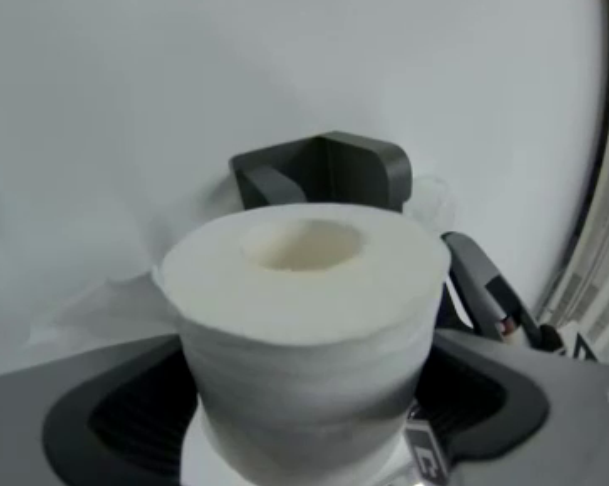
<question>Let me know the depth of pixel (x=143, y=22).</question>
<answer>about 11.5 cm</answer>
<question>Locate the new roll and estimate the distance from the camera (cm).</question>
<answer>(x=302, y=342), 5.2 cm</answer>
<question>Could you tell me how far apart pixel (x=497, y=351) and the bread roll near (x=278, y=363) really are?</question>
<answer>I don't see a bread roll.</answer>
